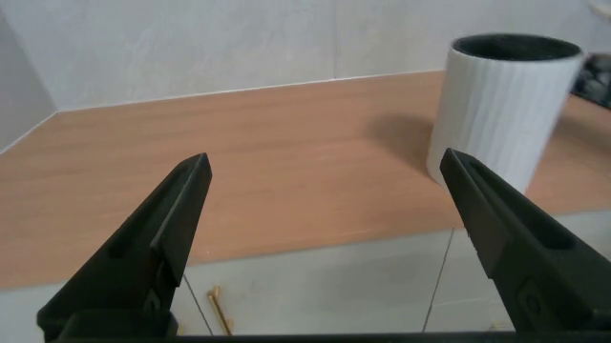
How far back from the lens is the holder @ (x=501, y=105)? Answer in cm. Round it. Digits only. 37
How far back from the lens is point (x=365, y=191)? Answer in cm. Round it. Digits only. 49
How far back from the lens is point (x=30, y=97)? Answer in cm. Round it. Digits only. 76
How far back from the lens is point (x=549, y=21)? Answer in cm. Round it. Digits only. 92
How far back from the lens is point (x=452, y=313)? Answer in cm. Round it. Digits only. 62
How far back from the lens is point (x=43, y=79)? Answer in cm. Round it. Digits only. 80
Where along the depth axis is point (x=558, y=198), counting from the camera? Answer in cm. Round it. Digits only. 45
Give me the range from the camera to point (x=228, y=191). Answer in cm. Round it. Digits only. 51
